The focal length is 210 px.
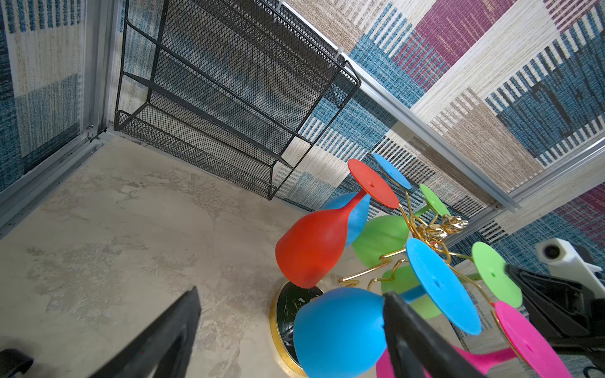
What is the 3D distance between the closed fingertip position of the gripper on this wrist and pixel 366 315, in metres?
0.156

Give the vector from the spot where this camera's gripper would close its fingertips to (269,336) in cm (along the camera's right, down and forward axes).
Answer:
(-3.6, 20.5, 28.1)

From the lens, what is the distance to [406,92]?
0.511 meters

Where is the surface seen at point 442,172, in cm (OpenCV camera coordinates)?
(48.9, -3.2, 67.7)

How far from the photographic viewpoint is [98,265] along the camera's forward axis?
0.310 metres

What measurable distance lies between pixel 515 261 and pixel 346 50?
2.741ft

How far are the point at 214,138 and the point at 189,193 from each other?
13.9cm

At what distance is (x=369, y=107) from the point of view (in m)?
0.534

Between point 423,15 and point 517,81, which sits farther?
point 517,81

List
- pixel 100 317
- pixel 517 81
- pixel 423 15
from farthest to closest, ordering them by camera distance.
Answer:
pixel 517 81 → pixel 423 15 → pixel 100 317

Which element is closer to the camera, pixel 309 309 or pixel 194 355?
pixel 309 309

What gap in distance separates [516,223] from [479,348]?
41.0 centimetres

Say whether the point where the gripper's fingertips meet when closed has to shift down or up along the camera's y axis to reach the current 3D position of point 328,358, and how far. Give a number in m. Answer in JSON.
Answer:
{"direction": "down", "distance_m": 0.114}

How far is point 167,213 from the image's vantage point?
422mm

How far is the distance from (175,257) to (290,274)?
0.226 meters

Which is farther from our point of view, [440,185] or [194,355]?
[440,185]

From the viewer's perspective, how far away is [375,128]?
571mm

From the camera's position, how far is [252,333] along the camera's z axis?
14.32 inches

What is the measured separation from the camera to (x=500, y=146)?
2.040ft

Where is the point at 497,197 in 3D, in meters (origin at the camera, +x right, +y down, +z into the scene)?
(0.661, 0.045, 0.673)

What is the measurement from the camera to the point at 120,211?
37.5 cm

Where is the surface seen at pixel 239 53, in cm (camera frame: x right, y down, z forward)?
(-10.7, -25.2, 44.2)

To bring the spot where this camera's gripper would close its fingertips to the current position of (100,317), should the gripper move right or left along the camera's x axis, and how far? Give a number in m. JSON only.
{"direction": "left", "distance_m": 0.247}

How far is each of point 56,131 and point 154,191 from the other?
0.677ft

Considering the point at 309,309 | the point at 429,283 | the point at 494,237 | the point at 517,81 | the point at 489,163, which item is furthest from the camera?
the point at 494,237

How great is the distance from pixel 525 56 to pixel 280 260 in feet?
2.198

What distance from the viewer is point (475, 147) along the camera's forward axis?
0.621 meters
